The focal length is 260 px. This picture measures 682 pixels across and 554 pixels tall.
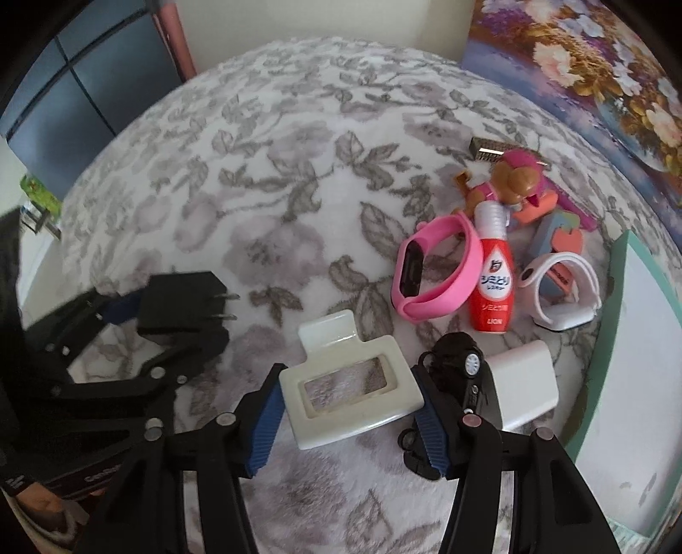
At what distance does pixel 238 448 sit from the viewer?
67 millimetres

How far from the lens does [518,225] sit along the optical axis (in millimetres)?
158

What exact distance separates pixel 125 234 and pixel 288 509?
29.0 cm

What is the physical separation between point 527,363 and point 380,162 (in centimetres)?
18.3

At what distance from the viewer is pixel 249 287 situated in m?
0.164

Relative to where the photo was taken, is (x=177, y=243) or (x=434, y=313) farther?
(x=177, y=243)

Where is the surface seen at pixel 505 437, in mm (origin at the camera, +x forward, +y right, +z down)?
(68, 54, 47)

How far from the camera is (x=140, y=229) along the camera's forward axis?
0.196 m

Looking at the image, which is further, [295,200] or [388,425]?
[295,200]

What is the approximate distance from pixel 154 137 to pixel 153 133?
2.3 cm

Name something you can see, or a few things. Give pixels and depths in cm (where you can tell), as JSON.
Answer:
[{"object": "teal-edged white tray", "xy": [640, 341]}, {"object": "white rounded block", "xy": [522, 384], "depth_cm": 10.7}, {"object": "white watch strap", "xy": [563, 290], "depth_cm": 12.9}, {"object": "small black toy car", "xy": [458, 367], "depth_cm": 11.1}, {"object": "pink silicone fitness band", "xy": [435, 273]}]

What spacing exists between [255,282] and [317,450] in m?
0.111

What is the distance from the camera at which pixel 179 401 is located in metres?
0.140

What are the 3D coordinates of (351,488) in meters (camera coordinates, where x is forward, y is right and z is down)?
(0.119, 0.003, 0.105)

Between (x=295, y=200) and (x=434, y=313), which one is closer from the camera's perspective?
(x=434, y=313)

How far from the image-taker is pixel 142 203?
21.0cm

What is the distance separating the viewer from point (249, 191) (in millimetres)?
194

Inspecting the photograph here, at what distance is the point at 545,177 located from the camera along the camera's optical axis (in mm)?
174
